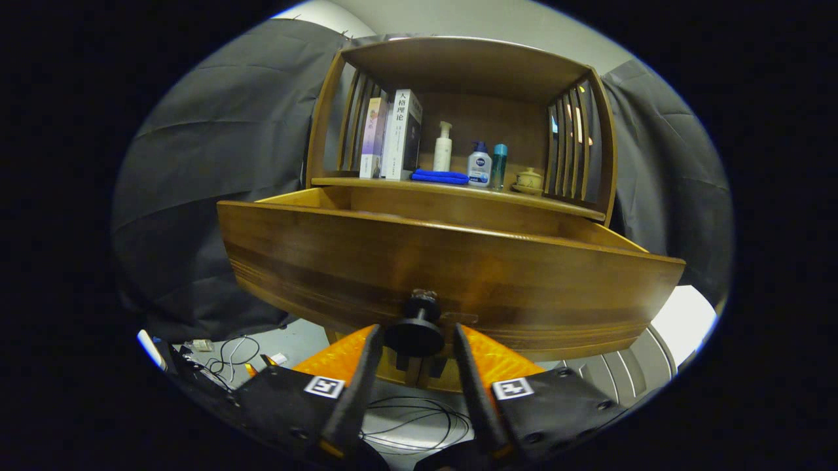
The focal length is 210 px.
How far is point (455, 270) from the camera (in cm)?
13.9
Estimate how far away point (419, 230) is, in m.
0.133
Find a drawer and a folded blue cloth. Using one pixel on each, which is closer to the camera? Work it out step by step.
Drawer: at (445, 275), depth ≈ 14.2 cm
Folded blue cloth: at (439, 176), depth ≈ 48.6 cm
Compare the depths: 14.2 < 48.6
Closer: drawer
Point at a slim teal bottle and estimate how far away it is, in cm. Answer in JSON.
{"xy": [499, 165], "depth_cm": 51.0}
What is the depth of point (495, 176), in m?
0.526
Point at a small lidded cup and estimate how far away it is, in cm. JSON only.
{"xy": [528, 179], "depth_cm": 50.3}
